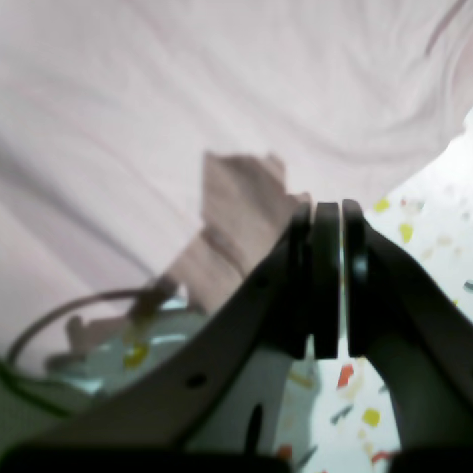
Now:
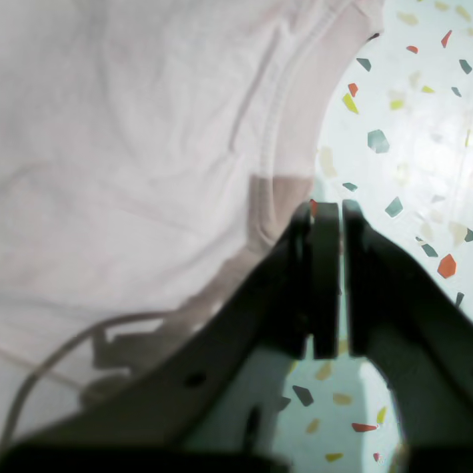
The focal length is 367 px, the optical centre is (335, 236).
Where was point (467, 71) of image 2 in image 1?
out of view
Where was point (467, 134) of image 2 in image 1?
out of view
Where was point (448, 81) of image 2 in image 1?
out of view
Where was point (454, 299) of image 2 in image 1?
out of view
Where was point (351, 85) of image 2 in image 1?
out of view
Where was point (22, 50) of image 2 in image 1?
out of view
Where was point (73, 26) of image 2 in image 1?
out of view
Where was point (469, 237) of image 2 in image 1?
out of view
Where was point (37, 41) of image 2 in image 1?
out of view
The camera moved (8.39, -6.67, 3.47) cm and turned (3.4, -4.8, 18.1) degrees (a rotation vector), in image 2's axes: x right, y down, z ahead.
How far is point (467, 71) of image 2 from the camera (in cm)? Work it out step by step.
Same point in image 1: out of view, so can't triangulate
Depth by eye ≈ 24.7 cm
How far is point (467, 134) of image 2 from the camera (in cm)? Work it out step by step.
Same point in image 1: out of view, so can't triangulate
Depth by eye ≈ 23.9 cm
